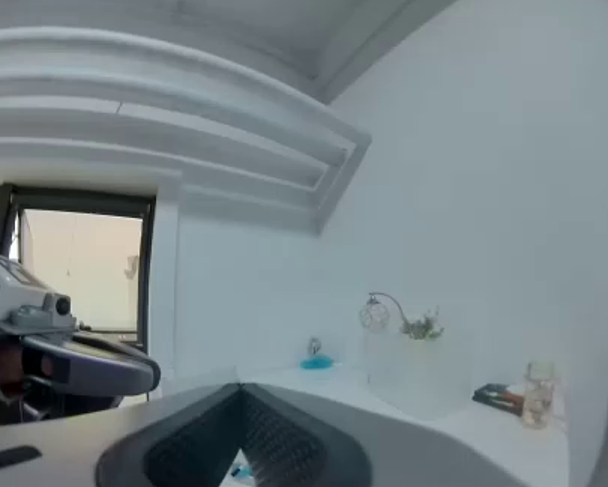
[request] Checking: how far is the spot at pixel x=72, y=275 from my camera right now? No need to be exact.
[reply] 77 centimeters
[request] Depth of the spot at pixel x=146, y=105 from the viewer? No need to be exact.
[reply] 79 centimeters
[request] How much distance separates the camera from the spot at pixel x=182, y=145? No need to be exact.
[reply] 106 centimeters
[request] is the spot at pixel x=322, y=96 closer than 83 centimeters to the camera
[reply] no
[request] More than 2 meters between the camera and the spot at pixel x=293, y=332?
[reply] no
